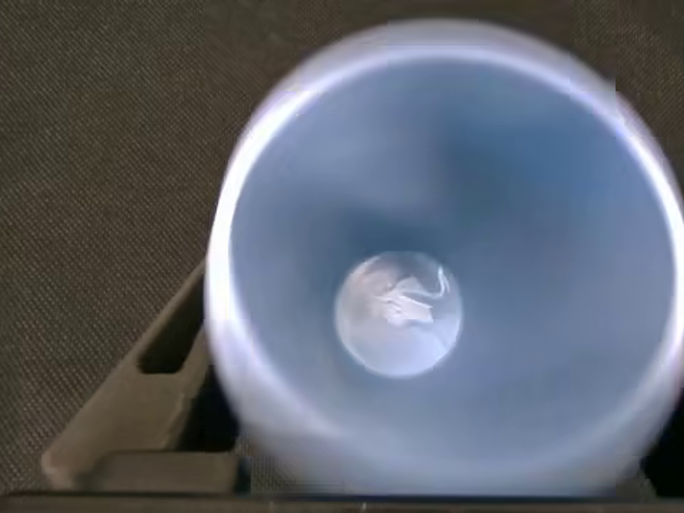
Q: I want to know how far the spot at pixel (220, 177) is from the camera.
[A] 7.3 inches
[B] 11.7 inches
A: A
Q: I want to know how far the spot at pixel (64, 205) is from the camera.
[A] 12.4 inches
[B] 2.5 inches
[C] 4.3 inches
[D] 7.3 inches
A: D
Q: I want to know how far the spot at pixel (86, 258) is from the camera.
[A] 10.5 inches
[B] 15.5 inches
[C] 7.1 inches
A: C
